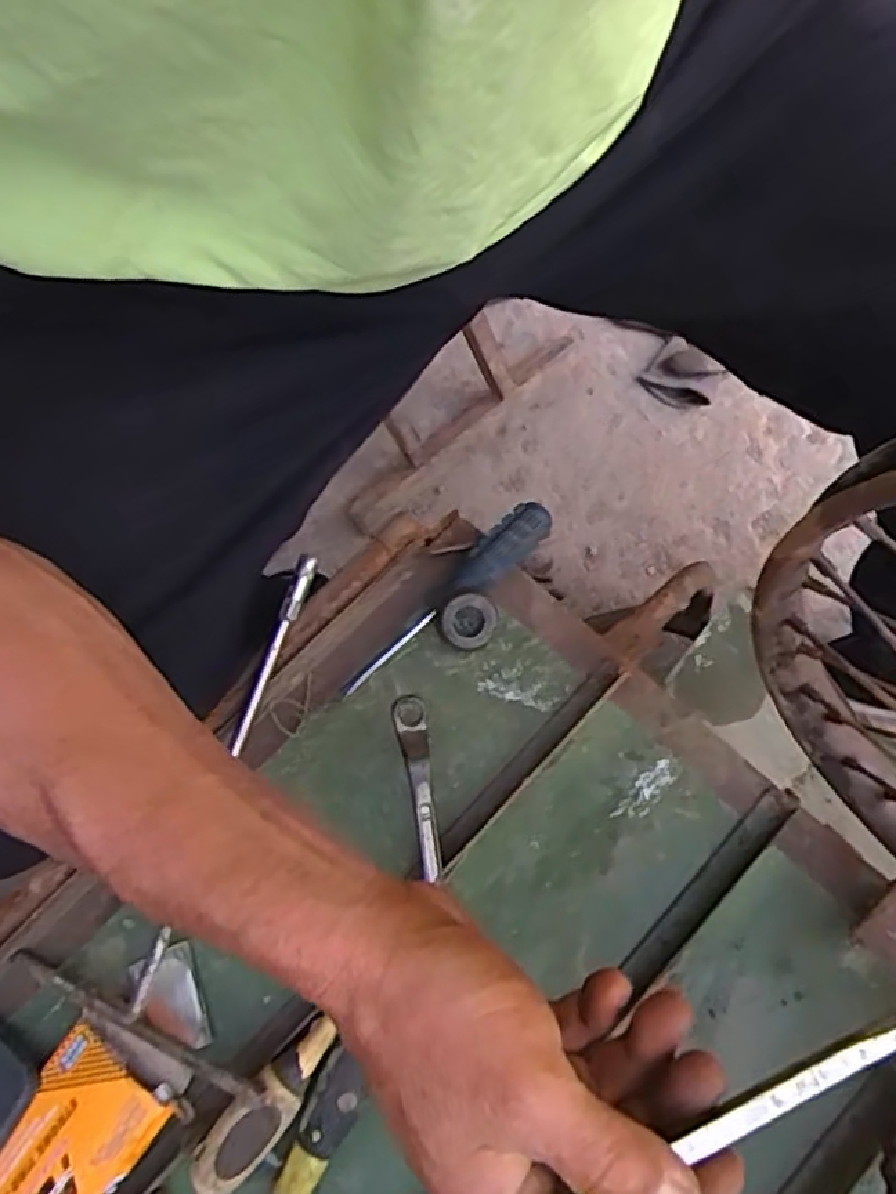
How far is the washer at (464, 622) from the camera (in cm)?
53.4
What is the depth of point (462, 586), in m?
0.534
